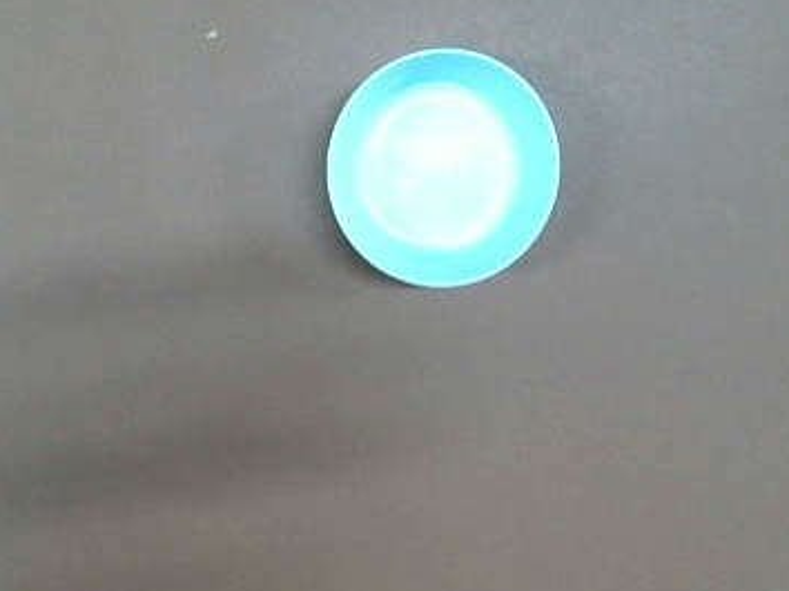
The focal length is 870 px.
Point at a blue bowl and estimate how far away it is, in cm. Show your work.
Position in the image: (444, 152)
Edges: (443, 50), (443, 286)
Span in the image = 286 − 50 = 236 px
Real span ≈ 12.5 cm
Depth = focal length × real span / span in the image = 870 × 12.5 / 236 = 46.1 cm
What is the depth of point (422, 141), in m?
0.477
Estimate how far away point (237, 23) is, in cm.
46.5
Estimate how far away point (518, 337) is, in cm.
50.4
